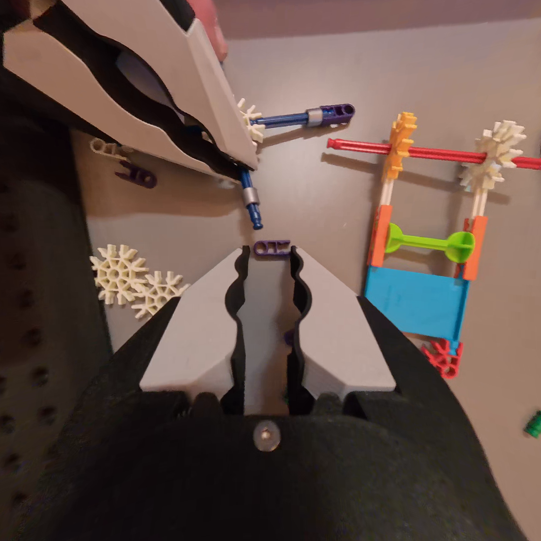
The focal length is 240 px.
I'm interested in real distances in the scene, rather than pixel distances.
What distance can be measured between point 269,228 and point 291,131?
67mm

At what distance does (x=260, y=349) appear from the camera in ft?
0.506

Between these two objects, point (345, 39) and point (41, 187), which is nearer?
point (41, 187)

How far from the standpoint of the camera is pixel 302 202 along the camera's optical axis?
0.158 metres

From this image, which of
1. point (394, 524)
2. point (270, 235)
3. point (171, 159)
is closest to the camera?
point (394, 524)

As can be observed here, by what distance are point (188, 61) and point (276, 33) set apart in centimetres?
11.3

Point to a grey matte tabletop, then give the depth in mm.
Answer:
(308,75), 159 mm

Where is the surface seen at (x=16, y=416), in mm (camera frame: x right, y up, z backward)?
(-139, -80, -128)

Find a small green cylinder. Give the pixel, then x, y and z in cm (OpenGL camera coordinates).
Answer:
(537,428), at (17.1, -10.2, -15.1)

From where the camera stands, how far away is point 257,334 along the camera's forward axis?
155mm

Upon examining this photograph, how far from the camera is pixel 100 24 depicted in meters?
0.080

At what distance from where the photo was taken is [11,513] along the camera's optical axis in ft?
0.416

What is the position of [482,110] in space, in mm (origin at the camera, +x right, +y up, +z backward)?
(144, 108, -161)

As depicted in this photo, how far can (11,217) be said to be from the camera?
131 mm

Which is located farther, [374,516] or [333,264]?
[333,264]

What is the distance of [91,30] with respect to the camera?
81 mm

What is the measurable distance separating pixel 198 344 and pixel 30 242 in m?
0.132

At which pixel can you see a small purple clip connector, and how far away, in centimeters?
(271, 248), 15.5 centimeters

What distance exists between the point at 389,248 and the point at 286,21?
0.165 m

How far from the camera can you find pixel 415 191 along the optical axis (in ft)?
0.523
